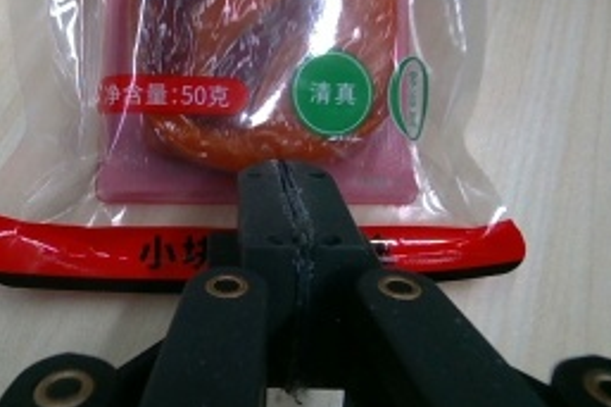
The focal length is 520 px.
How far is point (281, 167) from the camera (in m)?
0.093
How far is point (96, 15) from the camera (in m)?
0.110
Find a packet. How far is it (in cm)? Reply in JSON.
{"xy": [248, 20], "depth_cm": 9.9}
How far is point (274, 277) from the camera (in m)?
0.072
